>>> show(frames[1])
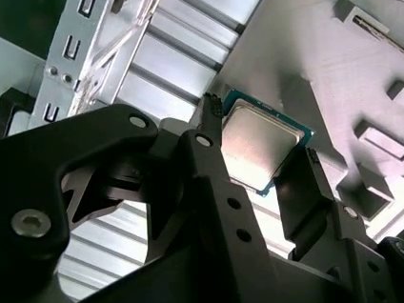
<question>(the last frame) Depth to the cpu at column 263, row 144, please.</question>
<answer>about 14.4 centimeters</answer>
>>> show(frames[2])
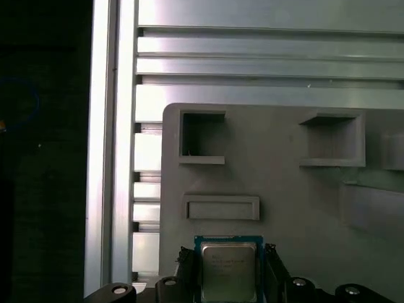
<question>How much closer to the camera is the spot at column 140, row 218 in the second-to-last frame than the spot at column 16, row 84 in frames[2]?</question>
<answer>65.1 centimeters</answer>
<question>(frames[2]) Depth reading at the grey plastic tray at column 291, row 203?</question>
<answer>about 22.3 centimeters</answer>
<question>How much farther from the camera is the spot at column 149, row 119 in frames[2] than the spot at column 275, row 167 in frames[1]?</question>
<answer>8.7 centimeters</answer>
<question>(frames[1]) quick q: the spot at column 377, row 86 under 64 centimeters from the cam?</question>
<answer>yes</answer>
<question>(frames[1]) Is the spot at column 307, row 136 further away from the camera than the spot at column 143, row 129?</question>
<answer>yes</answer>
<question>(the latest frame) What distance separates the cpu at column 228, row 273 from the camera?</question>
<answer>about 14.6 centimeters</answer>
